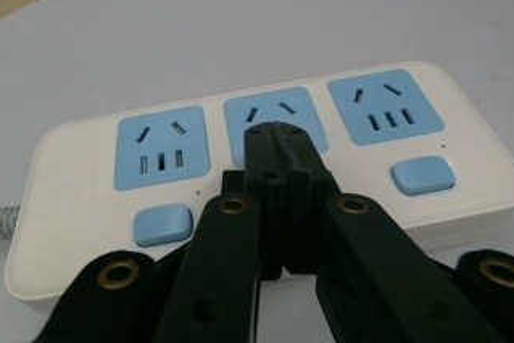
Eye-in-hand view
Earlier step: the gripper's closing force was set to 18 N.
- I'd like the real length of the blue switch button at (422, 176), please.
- 1.9 cm
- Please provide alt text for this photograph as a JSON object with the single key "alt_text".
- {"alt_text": "A black robotic gripper positioned over a white power strip with light blue panels on a pale surface"}
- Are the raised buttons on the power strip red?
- No, the raised buttons are light blue.
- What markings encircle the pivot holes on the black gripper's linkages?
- Brass-coloured rings
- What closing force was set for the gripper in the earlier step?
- 18 N
